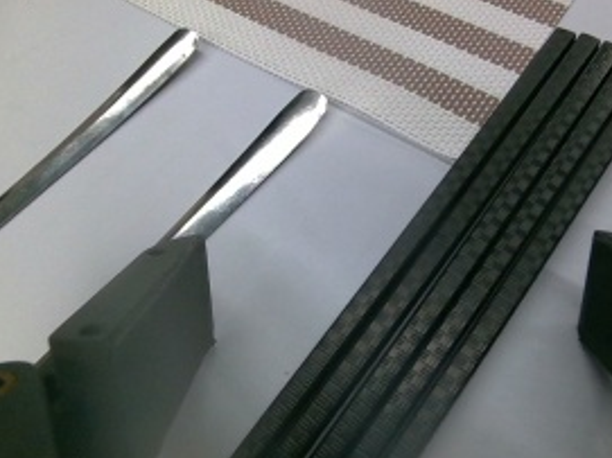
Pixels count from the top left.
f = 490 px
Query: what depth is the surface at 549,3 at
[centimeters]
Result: 14.4
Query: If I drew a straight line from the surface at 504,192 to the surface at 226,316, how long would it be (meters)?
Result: 0.069
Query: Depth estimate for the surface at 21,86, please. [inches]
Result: 6.0
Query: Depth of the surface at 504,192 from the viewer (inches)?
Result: 4.3
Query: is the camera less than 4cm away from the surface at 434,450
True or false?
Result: false
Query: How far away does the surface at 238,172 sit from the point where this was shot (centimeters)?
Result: 12.7
